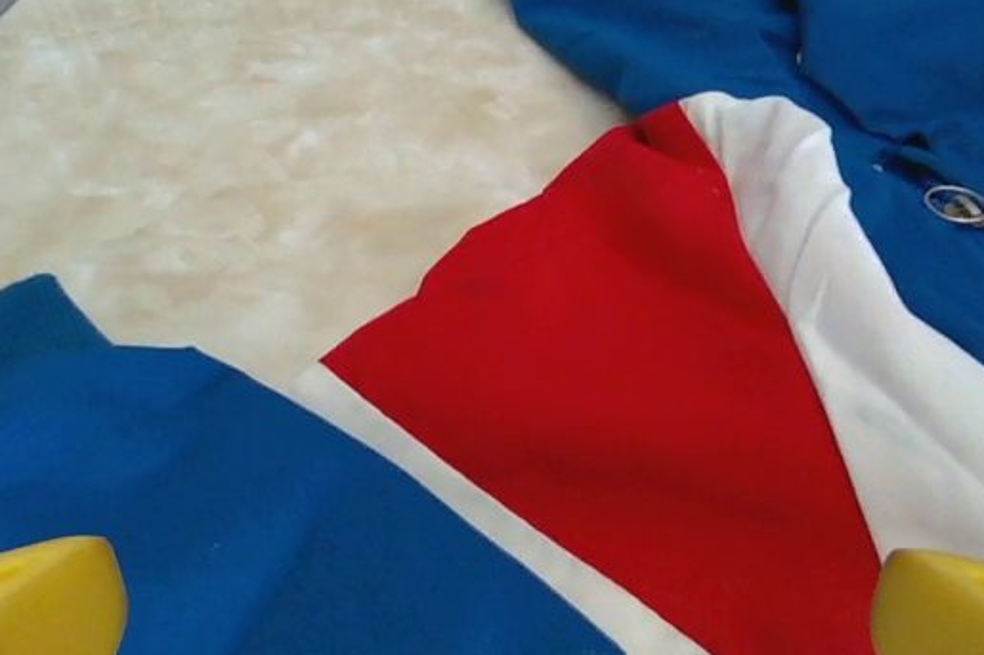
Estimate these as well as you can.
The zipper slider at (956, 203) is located 0.234 metres from the end effector's fingertips.
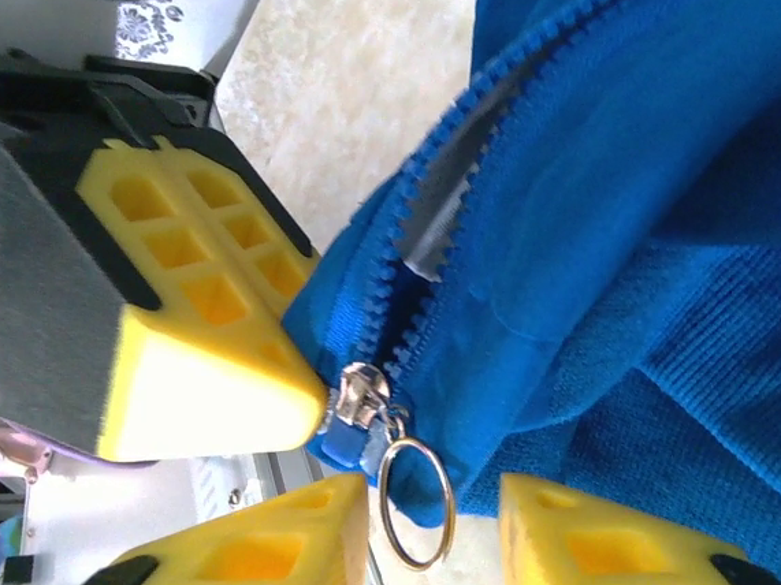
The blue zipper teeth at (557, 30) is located 0.082 metres from the end effector's fingertips.
